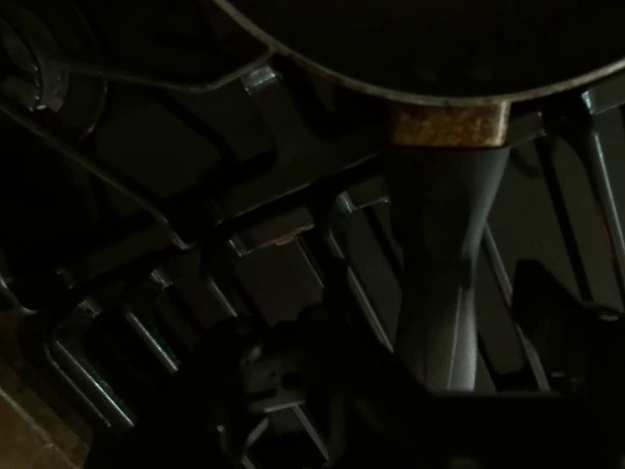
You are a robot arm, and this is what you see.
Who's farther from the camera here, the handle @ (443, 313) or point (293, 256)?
Point (293, 256)
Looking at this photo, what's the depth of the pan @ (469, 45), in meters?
Around 0.154 m
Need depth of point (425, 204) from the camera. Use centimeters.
Around 16.0 cm
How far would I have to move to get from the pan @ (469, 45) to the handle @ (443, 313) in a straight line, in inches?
Around 3.6 in
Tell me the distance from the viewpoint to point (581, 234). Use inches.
Around 12.0 in
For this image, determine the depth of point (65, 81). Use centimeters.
Around 24.3 cm
